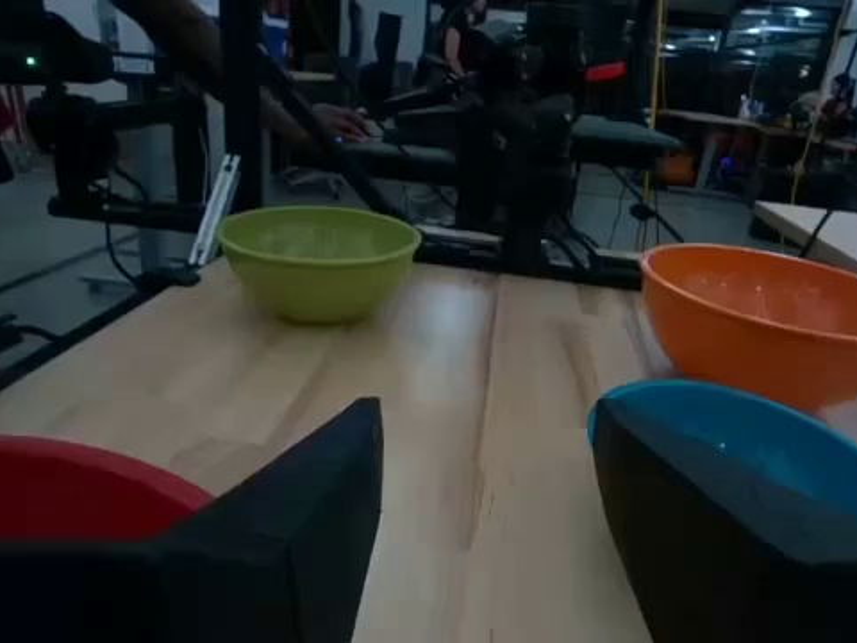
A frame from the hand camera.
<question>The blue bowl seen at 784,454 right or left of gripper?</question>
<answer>right</answer>
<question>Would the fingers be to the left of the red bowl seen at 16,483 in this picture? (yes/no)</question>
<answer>no</answer>
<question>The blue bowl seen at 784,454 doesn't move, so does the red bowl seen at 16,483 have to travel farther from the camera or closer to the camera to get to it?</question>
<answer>farther</answer>
